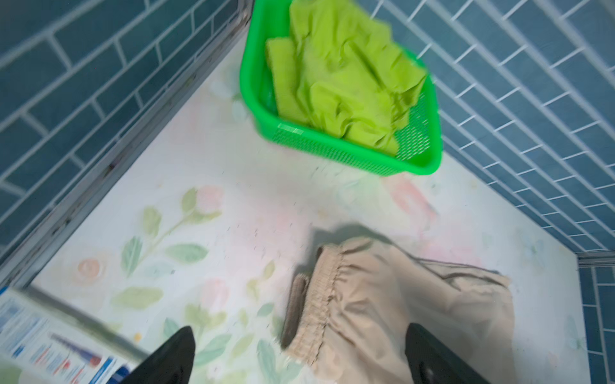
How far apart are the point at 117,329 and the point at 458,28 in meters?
0.68

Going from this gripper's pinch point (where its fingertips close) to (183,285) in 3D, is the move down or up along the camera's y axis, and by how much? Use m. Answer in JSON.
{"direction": "down", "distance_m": 0.048}

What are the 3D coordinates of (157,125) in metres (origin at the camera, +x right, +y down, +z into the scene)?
(-0.223, -0.120, 0.337)

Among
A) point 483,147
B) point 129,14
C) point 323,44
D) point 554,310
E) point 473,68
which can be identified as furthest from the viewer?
point 554,310

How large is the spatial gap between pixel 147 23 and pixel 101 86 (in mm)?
106

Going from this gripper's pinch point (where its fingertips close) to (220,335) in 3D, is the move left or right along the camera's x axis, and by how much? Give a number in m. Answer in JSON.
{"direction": "left", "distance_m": 0.108}

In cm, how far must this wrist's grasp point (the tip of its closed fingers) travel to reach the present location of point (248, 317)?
25.3

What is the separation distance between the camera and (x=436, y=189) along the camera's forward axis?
1.764 feet

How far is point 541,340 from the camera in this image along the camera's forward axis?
55.5 cm

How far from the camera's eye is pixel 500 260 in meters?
0.57

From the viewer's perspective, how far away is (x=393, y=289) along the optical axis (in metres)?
0.40

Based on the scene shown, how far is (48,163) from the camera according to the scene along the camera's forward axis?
26.6 centimetres

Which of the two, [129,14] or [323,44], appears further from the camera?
[323,44]

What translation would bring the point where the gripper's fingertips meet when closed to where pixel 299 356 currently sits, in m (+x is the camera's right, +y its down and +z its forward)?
(0.000, 0.150, 0.218)

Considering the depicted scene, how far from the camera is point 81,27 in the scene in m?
0.24

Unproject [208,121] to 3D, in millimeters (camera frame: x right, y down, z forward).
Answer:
(-155, -135, 364)

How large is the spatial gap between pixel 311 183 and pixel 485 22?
0.39 metres

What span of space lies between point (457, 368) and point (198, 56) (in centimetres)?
53.6

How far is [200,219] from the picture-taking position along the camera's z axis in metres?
0.32

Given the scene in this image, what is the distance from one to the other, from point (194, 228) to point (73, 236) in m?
0.14

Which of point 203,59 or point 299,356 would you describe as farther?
point 203,59

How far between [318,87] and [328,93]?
19 mm

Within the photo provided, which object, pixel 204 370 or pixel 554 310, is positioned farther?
pixel 554 310

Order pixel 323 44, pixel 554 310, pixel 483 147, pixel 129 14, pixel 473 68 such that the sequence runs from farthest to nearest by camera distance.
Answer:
pixel 554 310 → pixel 483 147 → pixel 473 68 → pixel 323 44 → pixel 129 14

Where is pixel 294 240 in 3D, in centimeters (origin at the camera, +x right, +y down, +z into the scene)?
(-0.9, 5.4, 36.8)

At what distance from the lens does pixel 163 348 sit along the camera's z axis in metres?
0.08

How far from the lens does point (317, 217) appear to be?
15.51 inches
